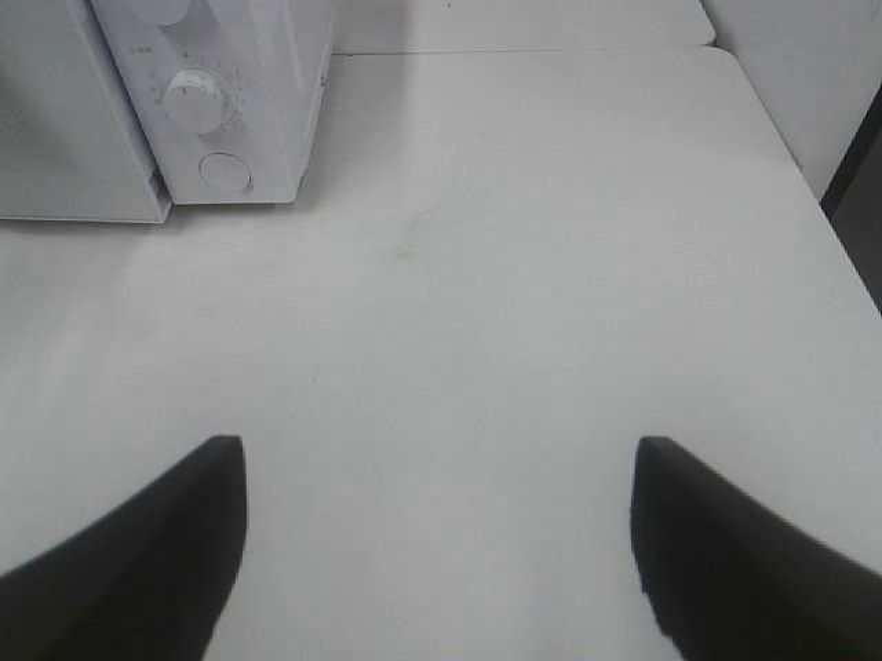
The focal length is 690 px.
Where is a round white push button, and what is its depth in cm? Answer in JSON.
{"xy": [225, 172], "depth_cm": 49.6}
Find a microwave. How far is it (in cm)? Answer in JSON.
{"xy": [142, 106], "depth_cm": 45.8}
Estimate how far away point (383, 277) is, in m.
0.485
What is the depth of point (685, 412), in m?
0.406
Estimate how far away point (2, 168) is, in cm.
49.6
